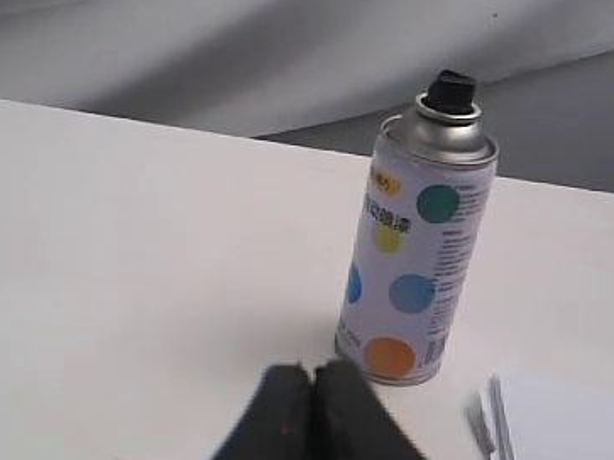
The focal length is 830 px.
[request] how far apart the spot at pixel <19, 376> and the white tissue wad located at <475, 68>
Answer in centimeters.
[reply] This photo doesn't show any white tissue wad.
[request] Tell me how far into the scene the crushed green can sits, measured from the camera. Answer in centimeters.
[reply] This image doesn't seem to have a crushed green can in it.
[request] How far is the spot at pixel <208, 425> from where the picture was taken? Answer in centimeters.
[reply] Depth: 39.1cm.
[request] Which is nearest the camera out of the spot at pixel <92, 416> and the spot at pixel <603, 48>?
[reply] The spot at pixel <92, 416> is closest.
